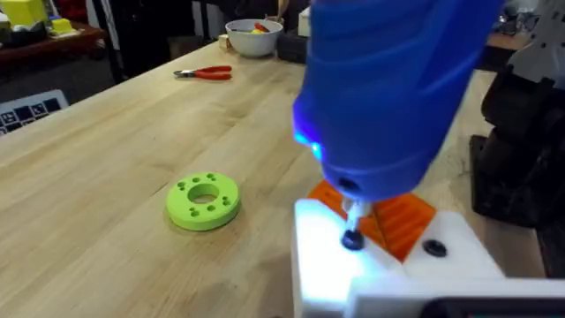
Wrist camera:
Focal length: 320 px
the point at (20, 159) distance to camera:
471 mm
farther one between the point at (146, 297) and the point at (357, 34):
The point at (146, 297)
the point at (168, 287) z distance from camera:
313 mm
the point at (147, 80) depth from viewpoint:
718 mm
